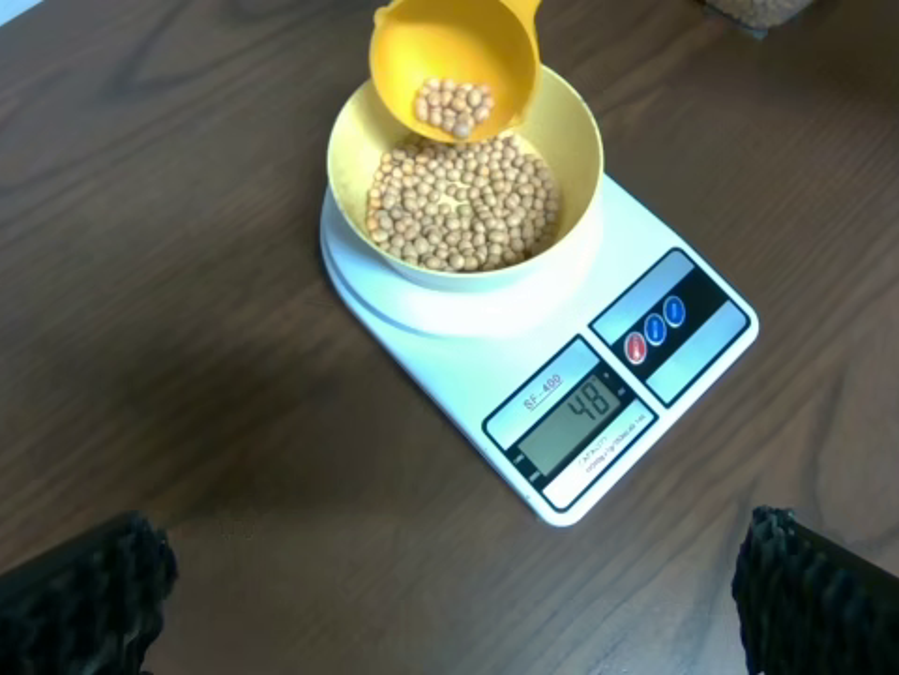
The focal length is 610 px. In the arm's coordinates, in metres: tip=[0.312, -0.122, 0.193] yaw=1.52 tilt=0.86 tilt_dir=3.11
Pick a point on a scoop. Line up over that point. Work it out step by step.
Scoop: at (463, 40)
Where the gripper would land: (461, 583)
Offset right in the picture ~ 0.000 m
Offset up in the picture ~ 0.193 m
Picture right, in the arm's axes = (cos(yaw), sin(yaw)) = (cos(1.52), sin(1.52)) = (0.051, 0.999)
Picture up, in the arm's axes = (-sin(yaw), cos(yaw)) = (-0.999, 0.051)
Move = offset right * picture right + offset up * picture up = 0.000 * (0.051, 0.999) + 0.193 * (-0.999, 0.051) = (-0.193, 0.010) m
Target = tip + move = (0.312, -0.122) + (-0.193, 0.010) = (0.119, -0.112) m
Distance to move = sqrt((-0.193)**2 + 0.010**2) = 0.193 m
Already lined up (within 0.02 m)? 0.193 >= 0.02, so no
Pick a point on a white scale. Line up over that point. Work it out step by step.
White scale: at (562, 362)
Where the gripper would land: (461, 583)
Offset right in the picture ~ 0.047 m
Offset up in the picture ~ 0.099 m
Picture right, in the arm's axes = (cos(yaw), sin(yaw)) = (cos(1.52), sin(1.52)) = (0.051, 0.999)
Picture up, in the arm's axes = (-sin(yaw), cos(yaw)) = (-0.999, 0.051)
Move = offset right * picture right + offset up * picture up = 0.047 * (0.051, 0.999) + 0.099 * (-0.999, 0.051) = (-0.097, 0.052) m
Target = tip + move = (0.312, -0.122) + (-0.097, 0.052) = (0.215, -0.070) m
Distance to move = sqrt((-0.097)**2 + 0.052**2) = 0.110 m
Already lined up (within 0.02 m)? 0.110 >= 0.02, so no
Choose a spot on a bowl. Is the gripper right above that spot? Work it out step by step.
Bowl: at (559, 130)
Where the gripper would land: (461, 583)
Offset right in the picture ~ 0.045 m
Offset up in the picture ~ 0.200 m
Picture right, in the arm's axes = (cos(yaw), sin(yaw)) = (cos(1.52), sin(1.52)) = (0.051, 0.999)
Picture up, in the arm's axes = (-sin(yaw), cos(yaw)) = (-0.999, 0.051)
Move = offset right * picture right + offset up * picture up = 0.045 * (0.051, 0.999) + 0.200 * (-0.999, 0.051) = (-0.198, 0.055) m
Target = tip + move = (0.312, -0.122) + (-0.198, 0.055) = (0.114, -0.067) m
Distance to move = sqrt((-0.198)**2 + 0.055**2) = 0.205 m
Lined up (within 0.02 m)? 0.205 >= 0.02, so no
